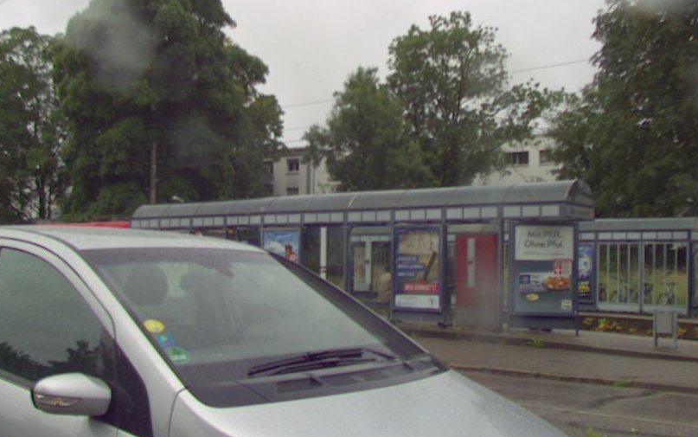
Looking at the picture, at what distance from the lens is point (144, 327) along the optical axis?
4.07 metres

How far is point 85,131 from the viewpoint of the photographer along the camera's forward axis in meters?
47.8

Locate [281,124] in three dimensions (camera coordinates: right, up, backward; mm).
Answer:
(-5818, 7704, -72601)

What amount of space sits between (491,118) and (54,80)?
33.8m

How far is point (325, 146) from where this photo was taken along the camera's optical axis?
55869mm

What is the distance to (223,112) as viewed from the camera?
49203 millimetres

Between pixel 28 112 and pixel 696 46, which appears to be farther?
pixel 28 112

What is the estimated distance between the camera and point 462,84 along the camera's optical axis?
220ft

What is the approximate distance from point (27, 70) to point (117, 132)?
45.7ft

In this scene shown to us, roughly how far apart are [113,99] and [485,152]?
30.2 m

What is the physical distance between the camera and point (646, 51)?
48.3 meters

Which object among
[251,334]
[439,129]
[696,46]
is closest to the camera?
[251,334]

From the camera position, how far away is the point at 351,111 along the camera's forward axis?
178 feet

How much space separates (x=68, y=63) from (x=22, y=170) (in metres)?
13.3

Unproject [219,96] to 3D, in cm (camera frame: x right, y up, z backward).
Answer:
(-762, 690, -4997)

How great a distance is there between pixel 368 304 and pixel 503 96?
71.5 m

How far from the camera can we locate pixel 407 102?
215 feet

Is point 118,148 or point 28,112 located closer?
point 118,148

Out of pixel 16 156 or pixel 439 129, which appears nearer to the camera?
pixel 16 156

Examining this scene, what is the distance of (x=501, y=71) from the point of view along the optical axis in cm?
6628

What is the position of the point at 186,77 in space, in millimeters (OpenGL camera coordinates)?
(-9184, 7680, -47824)

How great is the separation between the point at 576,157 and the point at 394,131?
1464 centimetres

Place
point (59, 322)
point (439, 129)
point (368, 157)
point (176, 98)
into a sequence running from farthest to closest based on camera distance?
point (439, 129)
point (368, 157)
point (176, 98)
point (59, 322)
